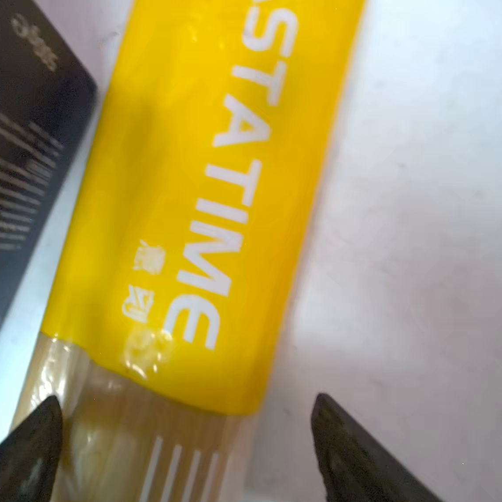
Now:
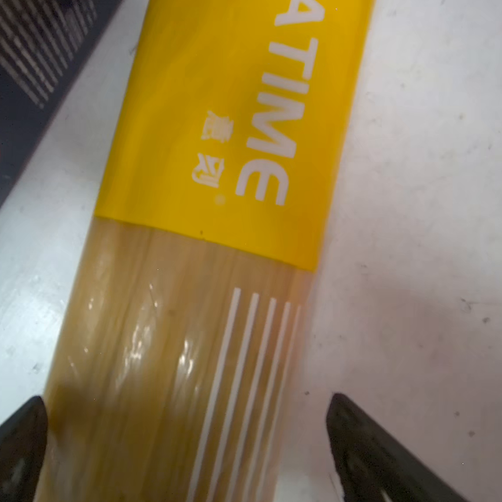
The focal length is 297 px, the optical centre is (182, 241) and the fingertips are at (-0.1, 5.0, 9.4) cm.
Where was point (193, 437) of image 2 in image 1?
out of view
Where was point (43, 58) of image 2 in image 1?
[10, 213]
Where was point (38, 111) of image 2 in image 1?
[17, 252]
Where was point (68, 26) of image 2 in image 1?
[31, 173]
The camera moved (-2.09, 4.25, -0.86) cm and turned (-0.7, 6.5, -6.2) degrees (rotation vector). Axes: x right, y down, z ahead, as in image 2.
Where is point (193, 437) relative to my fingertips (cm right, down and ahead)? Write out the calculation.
Match in image 1: out of view, so can't triangulate
Depth by eye ~ 8.7 cm
Right of the camera ~ 0.3 cm
Down from the camera ~ 5.4 cm
Offset = (right, down, depth) - fingertips = (0.3, 5.4, 8.7) - (-0.1, 5.0, 9.4) = (0.4, 0.4, -0.7) cm
Would closing now pinch that exact spot? yes
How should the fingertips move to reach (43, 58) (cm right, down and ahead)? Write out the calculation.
Match in image 1: (10, 213)
Lens distortion: small
Without the rotation = (10, 213) rotated by (0.7, -6.5, 6.2) degrees = (-34, 185)
Parallax in y = 185 - 58 = 127 px
Pixels from centre = 185 - 241 = -56 px
Depth = (focal length * move down - pixels from centre * move ahead) / parallax = (297 * 4.25 - (-56) * (-0.86)) / 127 = (1262.25 - 48.16) / 127 = 1214.09 / 127 = 9.6 cm
Right of the camera ~ -4.4 cm
Down from the camera ~ -5.5 cm
Offset = (right, down, depth) - fingertips = (-4.4, -5.5, 9.6) - (-0.1, 5.0, 9.4) = (-4.3, -10.5, 0.2) cm
Would closing now pinch that exact spot? no
